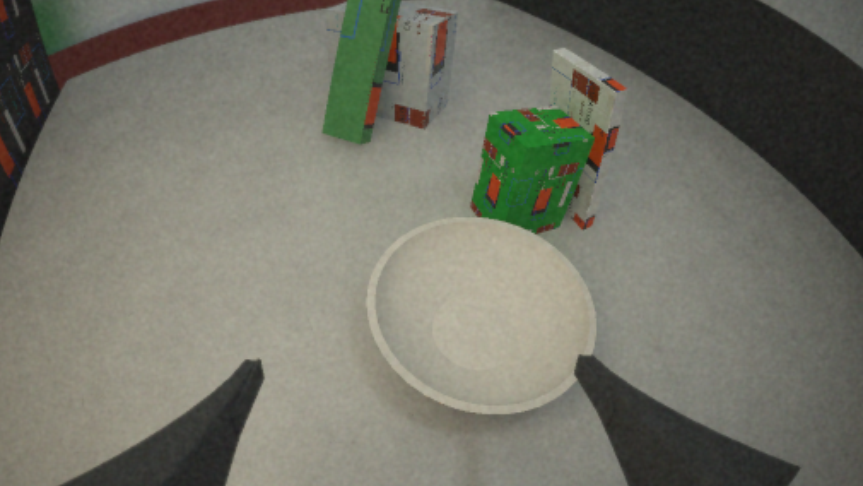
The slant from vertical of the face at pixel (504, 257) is 47°.
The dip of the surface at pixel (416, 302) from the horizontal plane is 36°.
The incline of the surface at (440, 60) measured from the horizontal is 90°.
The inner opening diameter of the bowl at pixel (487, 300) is 4.9 inches.
